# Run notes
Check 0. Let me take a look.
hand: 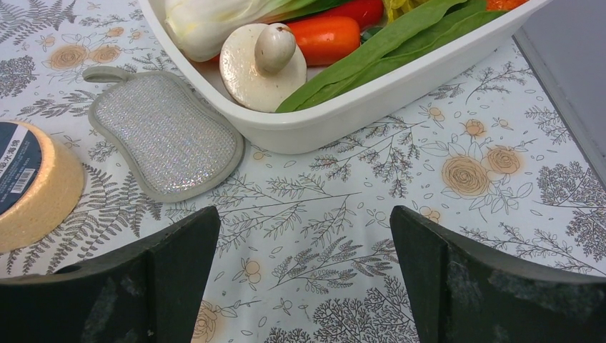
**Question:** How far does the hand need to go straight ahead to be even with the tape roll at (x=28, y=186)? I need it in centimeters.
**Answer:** approx. 5.1 centimeters

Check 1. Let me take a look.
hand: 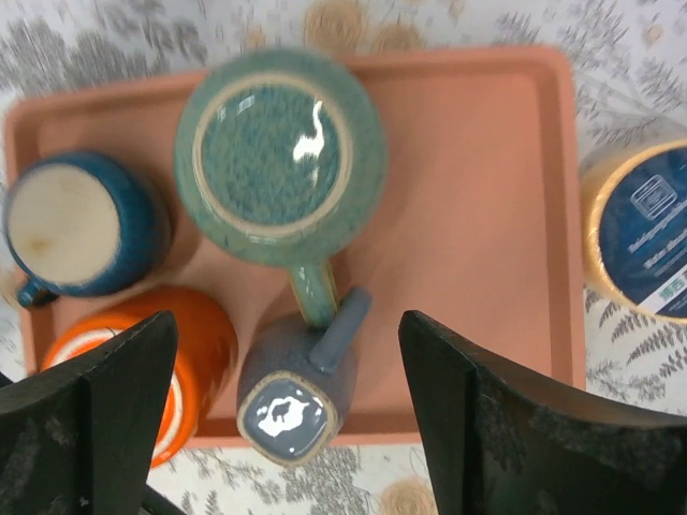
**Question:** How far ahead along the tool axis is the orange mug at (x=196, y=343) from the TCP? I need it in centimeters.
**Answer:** approx. 3.7 centimeters

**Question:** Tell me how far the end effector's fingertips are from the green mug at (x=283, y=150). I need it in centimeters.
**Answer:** approx. 8.9 centimeters

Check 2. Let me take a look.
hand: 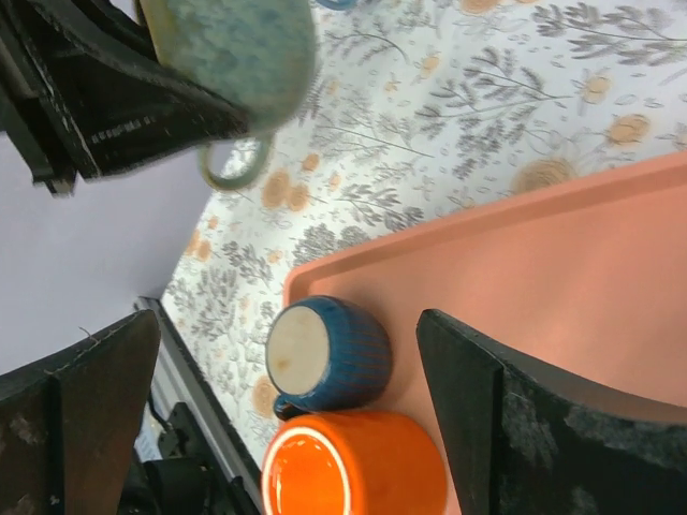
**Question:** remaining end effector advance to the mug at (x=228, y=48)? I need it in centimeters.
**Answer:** approx. 13.5 centimeters

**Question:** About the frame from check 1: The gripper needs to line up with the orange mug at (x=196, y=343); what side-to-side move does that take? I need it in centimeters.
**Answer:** left by 4.7 centimeters

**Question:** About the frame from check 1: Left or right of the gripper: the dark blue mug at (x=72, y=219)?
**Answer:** left

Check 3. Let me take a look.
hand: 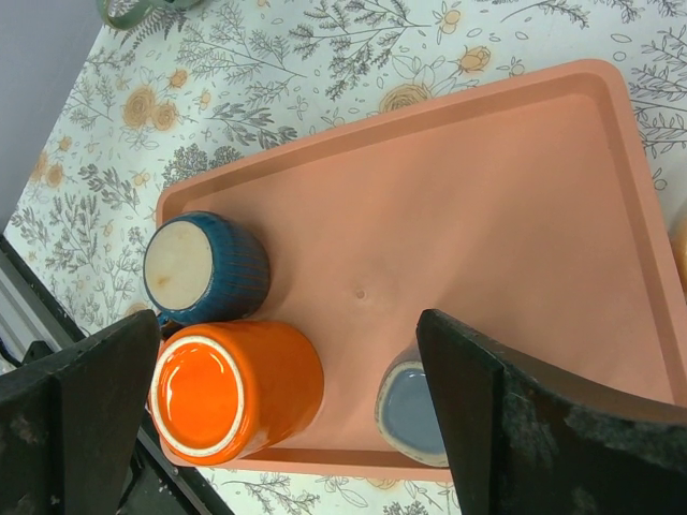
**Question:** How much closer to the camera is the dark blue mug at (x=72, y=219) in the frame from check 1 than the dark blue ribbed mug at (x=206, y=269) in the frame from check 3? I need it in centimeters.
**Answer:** 6.9 centimeters

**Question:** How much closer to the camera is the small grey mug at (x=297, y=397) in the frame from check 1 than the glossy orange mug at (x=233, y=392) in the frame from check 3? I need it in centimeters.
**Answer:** 5.0 centimeters

